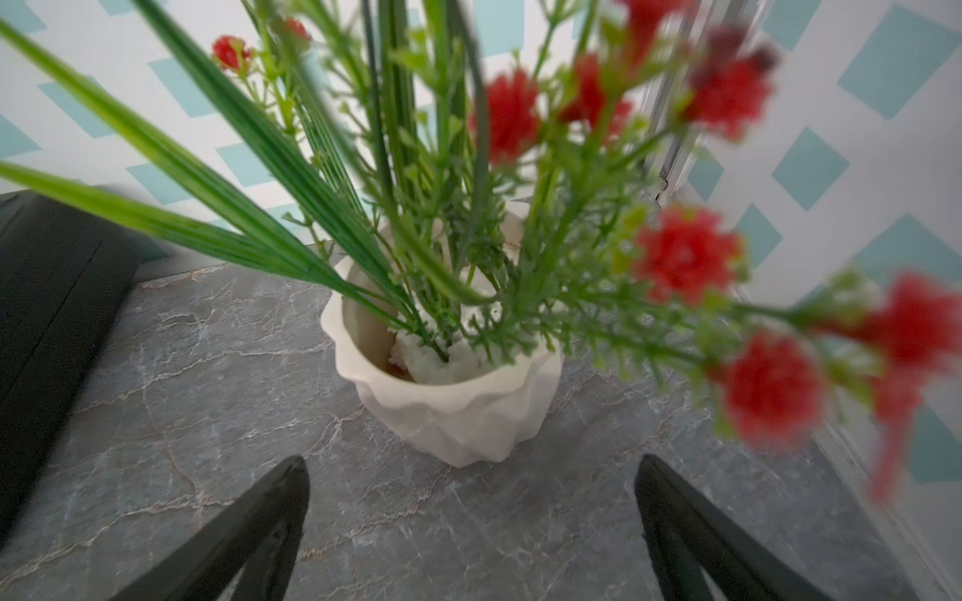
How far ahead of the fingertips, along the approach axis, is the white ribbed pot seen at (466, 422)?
~1.1 cm

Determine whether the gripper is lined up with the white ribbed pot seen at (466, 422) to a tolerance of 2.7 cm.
yes

